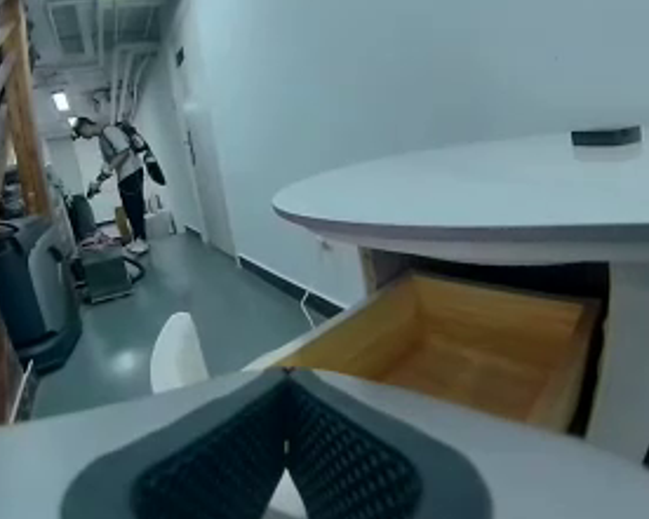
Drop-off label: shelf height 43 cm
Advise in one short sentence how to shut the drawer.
Push its front steadily and squarely inward until it stops, keeping the gripper clear of the gap.
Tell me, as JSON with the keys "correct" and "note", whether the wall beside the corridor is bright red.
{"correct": false, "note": "The wall is a plain pale colour, white or light bluish-grey, not bright red."}
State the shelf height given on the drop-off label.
43 cm
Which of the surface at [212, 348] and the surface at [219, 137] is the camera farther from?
The surface at [219, 137].
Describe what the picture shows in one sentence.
A gripper is held near a white rounded table with an empty wooden drawer pulled out, while a person wearing a cap and something on their back stands farther down a corridor.
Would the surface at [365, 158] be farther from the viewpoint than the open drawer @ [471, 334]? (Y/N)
Y.
